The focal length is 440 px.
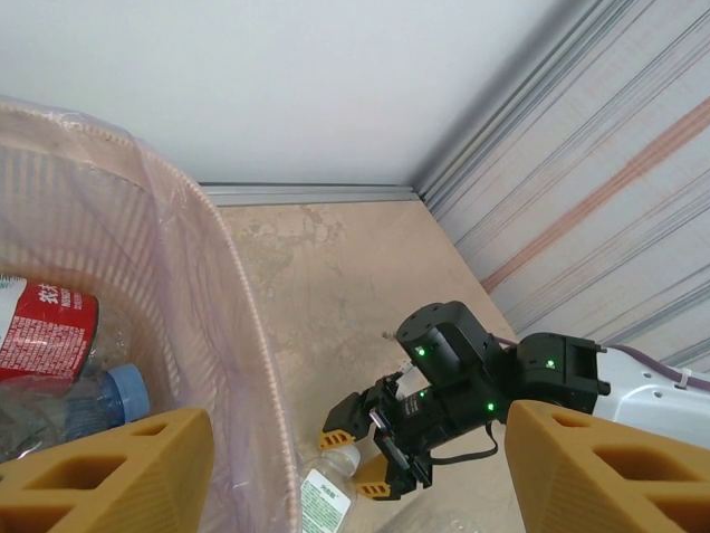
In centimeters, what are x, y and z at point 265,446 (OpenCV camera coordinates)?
(-3.6, 7.1, 17.3)

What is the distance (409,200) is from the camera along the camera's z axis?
0.973 m

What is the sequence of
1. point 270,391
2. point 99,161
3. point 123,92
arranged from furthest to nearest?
point 123,92, point 99,161, point 270,391

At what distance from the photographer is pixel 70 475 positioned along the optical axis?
71mm

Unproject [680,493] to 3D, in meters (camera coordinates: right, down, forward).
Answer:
(0.043, 0.030, 0.058)

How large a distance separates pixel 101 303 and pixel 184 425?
0.223 metres

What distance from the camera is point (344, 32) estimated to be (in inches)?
24.04

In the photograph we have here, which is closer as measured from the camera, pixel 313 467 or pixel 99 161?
pixel 99 161

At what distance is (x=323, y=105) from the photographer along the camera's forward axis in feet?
2.340

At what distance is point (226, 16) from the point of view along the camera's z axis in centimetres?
50.8

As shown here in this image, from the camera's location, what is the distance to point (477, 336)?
389 millimetres

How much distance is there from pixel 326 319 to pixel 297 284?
0.066 metres

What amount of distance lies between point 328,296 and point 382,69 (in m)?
0.381

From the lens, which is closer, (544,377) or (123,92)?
(544,377)

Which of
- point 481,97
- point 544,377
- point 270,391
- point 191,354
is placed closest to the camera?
point 270,391

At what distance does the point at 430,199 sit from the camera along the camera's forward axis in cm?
104.1

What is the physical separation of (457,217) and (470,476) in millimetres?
579

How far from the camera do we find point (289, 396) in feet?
1.708

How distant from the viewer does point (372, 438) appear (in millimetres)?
541

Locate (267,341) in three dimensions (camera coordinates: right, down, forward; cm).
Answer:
(-3.9, 3.3, 19.3)

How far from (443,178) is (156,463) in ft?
3.265

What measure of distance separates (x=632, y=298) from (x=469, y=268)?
0.298 m

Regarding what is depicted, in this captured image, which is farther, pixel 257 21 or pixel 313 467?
pixel 257 21
